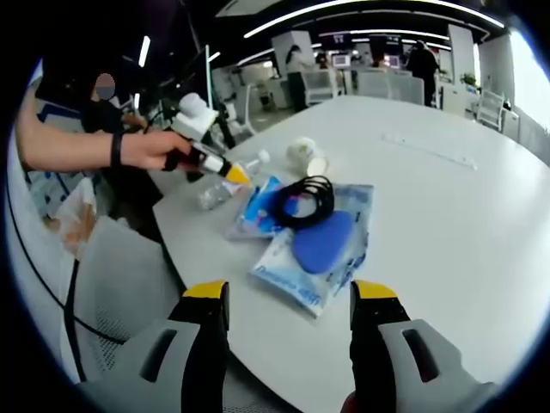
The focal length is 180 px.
Tell me: the spot at x=409, y=220 or the spot at x=179, y=332, which is nearer the camera?
From the camera's viewpoint, the closer of the spot at x=409, y=220 and the spot at x=179, y=332 is the spot at x=179, y=332.
Kindly provide the distance between the spot at x=322, y=169 and the spot at x=409, y=220.
The spot at x=322, y=169 and the spot at x=409, y=220 sit about 7.7 inches from each other.
Measure the straight-line distance from the spot at x=326, y=288 to the spot at x=278, y=290.
In the real scene, the spot at x=326, y=288 and the spot at x=278, y=290 are separated by 2.5 inches, point to point.
What is the direct line distance between the spot at x=304, y=158 and the spot at x=179, y=332?
From the spot at x=304, y=158 to the spot at x=179, y=332 it is 13.5 inches.
How far off is the spot at x=322, y=169 from whoever took this picture?
The spot at x=322, y=169 is at a depth of 14.1 inches.
